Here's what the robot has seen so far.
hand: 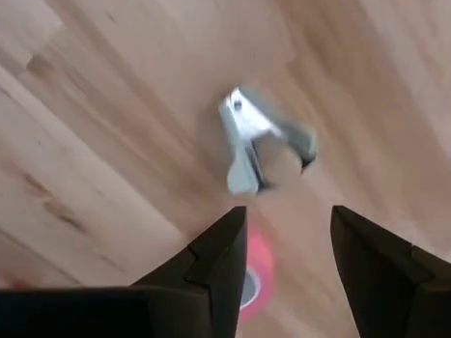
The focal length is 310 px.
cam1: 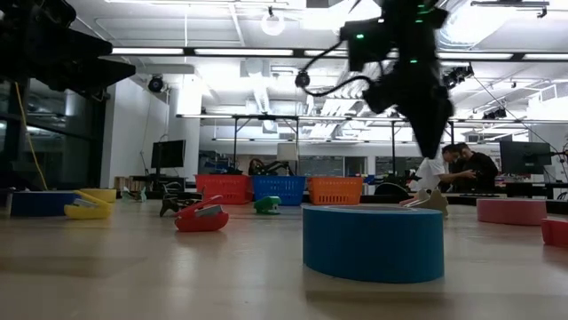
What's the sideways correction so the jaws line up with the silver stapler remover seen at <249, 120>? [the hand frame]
18 millimetres left
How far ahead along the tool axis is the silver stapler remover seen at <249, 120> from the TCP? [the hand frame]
around 73 millimetres
